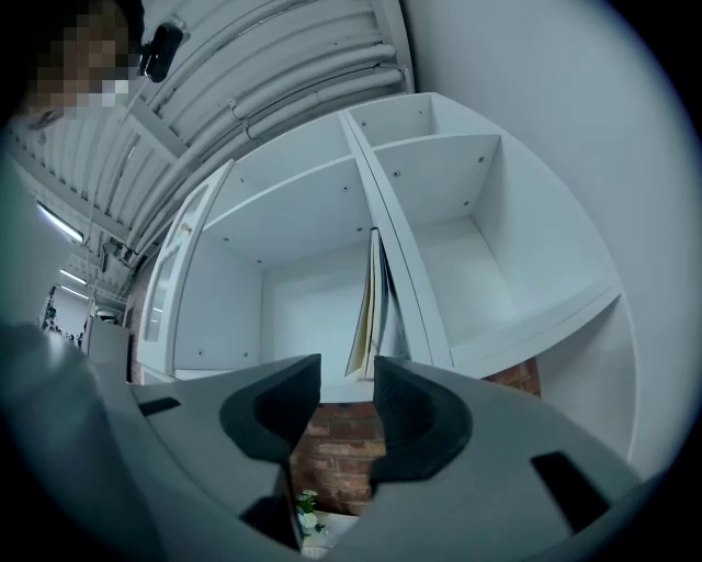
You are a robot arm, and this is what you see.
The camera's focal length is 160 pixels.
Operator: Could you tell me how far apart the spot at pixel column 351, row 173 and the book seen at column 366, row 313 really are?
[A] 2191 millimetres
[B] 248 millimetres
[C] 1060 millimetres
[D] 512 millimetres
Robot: B
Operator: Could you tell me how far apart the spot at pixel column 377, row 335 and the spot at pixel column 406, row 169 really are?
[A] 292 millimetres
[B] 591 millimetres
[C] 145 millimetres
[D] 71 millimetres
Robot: A
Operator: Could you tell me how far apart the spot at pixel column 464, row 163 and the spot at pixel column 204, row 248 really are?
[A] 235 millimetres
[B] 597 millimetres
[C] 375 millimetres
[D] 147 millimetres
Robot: B
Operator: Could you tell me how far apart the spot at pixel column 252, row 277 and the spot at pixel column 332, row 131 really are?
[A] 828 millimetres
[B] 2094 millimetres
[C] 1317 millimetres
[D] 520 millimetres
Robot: D
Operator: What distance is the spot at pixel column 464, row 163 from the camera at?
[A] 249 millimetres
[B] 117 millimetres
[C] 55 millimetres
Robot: A
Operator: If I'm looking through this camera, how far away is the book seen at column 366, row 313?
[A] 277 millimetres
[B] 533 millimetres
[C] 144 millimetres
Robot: C
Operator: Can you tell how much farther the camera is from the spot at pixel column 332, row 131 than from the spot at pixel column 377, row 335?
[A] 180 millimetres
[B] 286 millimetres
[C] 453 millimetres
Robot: B
